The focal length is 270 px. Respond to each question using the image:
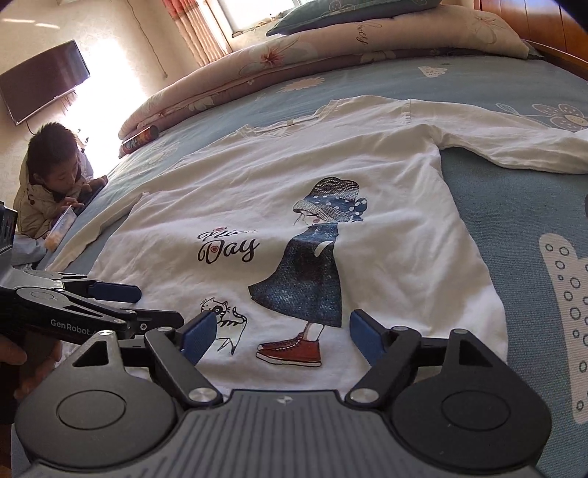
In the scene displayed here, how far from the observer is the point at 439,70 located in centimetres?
45.7

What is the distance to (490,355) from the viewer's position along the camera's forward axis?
2.43 inches

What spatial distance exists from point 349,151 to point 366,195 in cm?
9.1

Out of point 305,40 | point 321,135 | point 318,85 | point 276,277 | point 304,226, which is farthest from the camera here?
point 305,40

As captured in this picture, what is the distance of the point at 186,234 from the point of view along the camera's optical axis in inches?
11.49

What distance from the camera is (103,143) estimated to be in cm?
160.5

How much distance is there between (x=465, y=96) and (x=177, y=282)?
49.2 cm

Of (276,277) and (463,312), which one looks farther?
(276,277)

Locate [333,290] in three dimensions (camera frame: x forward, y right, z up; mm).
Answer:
(175, 32, -24)

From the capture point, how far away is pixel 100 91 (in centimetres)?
150.3

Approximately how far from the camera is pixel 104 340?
7.4 centimetres

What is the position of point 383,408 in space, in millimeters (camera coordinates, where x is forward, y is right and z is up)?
(54, 23, -37)

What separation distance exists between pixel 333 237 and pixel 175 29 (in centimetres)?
302.1

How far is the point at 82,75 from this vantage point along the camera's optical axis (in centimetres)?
125.3

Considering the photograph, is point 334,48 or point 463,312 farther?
point 334,48

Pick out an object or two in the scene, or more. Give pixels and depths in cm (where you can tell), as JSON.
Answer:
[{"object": "shirt", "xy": [279, 205], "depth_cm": 26.6}, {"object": "person", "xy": [51, 183]}, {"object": "can", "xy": [141, 139], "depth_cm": 102.6}, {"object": "bed", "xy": [515, 235], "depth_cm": 14.5}]

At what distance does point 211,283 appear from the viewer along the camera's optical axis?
223 mm

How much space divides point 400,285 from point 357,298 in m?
0.028
